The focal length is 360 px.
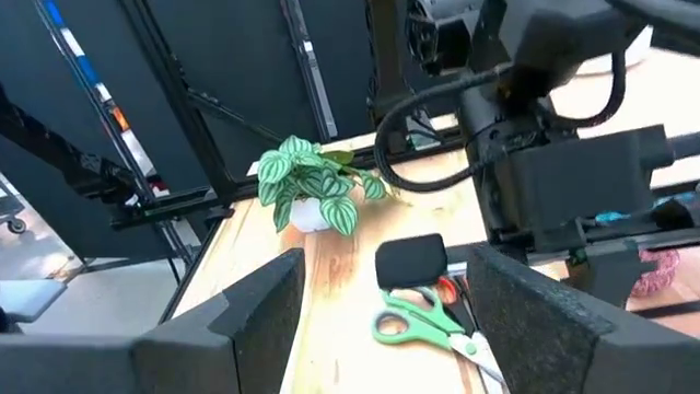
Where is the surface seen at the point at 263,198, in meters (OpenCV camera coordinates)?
(-0.127, -0.003, 0.512)

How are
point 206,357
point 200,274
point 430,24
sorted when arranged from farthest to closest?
point 200,274 > point 430,24 > point 206,357

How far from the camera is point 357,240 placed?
1.745 ft

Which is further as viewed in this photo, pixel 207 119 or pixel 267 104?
pixel 267 104

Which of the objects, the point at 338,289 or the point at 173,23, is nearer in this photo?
the point at 338,289

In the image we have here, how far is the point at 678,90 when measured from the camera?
1.428ft

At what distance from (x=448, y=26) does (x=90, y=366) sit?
9.18 inches

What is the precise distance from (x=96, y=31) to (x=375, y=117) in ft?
4.163

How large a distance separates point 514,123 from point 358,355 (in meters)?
0.280

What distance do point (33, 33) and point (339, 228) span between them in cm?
158.2

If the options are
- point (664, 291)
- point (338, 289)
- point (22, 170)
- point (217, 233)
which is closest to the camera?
point (664, 291)

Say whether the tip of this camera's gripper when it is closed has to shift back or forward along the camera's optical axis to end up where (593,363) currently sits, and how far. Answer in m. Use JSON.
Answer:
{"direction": "back", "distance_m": 0.051}

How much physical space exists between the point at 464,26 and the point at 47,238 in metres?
3.007

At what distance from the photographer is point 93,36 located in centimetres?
129.9

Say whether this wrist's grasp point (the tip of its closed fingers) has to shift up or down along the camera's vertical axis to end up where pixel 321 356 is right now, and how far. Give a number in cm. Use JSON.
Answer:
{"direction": "down", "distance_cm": 14.9}

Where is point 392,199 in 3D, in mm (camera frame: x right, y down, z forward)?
(69, -1, 598)

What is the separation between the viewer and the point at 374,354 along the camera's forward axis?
0.367 meters

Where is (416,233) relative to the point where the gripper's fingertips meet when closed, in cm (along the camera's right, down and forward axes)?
(8.3, 2.9, 40.0)

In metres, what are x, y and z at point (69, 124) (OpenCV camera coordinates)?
(-1.231, -0.333, 1.532)

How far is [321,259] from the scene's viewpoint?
0.516 metres

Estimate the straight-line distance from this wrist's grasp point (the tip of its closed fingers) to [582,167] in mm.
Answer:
98

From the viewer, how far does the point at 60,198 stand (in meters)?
2.032

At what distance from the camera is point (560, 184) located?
0.150 meters

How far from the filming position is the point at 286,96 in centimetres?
148.3

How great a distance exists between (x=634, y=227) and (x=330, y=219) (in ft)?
1.113

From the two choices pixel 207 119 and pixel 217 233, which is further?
pixel 207 119

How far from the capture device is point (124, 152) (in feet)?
5.043
